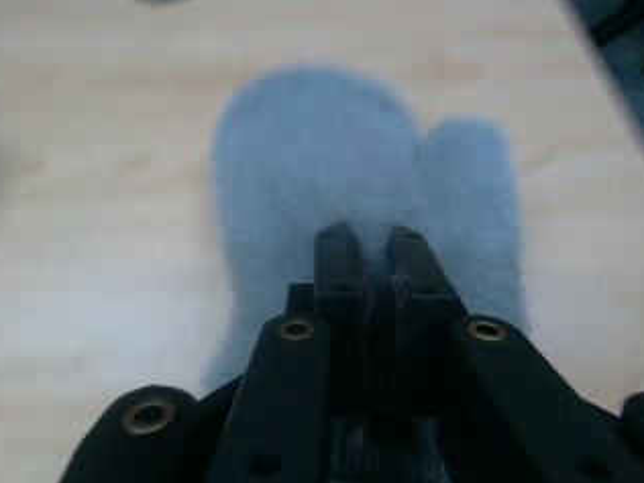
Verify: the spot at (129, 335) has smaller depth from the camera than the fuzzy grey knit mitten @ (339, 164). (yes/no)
No
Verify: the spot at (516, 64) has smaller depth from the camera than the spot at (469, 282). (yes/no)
No
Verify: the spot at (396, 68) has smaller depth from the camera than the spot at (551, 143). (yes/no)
No
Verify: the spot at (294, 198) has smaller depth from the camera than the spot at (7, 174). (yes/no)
Yes
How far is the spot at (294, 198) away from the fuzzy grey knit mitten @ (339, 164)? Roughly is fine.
Around 2 centimeters
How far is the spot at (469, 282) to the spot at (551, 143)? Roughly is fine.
Around 12 centimeters
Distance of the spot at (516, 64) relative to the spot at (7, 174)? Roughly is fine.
Around 26 centimeters
